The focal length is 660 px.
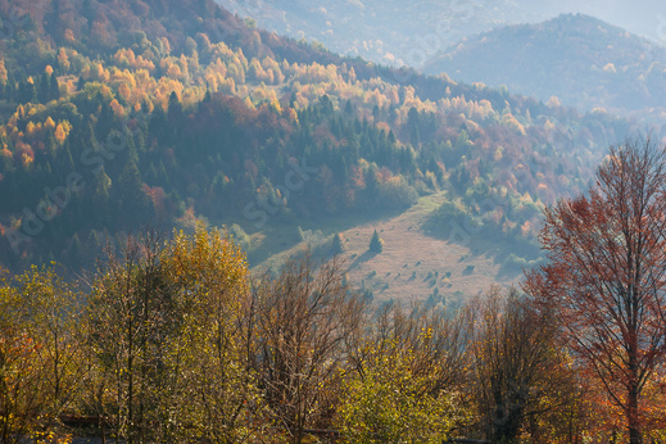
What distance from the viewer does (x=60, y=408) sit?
2663 centimetres

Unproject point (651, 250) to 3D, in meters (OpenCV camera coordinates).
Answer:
(16.44, 1.52, 33.60)

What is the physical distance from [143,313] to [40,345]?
446cm

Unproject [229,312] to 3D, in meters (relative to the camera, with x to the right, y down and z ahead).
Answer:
(-5.29, 4.68, 34.33)

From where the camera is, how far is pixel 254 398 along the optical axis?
2507 centimetres

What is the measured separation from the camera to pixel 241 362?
97.3ft

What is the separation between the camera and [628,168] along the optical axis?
111 ft

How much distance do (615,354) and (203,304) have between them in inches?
844

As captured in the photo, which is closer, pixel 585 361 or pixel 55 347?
pixel 55 347

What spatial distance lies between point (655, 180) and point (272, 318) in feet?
77.2

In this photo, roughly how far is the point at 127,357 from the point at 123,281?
11.1 ft

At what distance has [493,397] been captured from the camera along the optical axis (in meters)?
38.1

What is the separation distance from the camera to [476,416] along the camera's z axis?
37863mm

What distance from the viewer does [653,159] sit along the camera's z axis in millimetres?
34258

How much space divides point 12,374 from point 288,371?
43.5 feet

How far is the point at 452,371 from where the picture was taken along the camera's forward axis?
41.1 m

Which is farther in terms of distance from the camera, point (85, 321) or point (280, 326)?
point (280, 326)

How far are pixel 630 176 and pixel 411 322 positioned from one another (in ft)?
65.6

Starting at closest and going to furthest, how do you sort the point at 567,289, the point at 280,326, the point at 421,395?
the point at 421,395 < the point at 567,289 < the point at 280,326

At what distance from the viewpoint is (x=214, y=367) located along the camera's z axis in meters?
25.7

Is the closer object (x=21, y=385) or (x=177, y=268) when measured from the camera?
(x=21, y=385)

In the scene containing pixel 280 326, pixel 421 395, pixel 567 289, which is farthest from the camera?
pixel 280 326

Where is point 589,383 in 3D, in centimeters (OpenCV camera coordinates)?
(1432, 900, 3632)
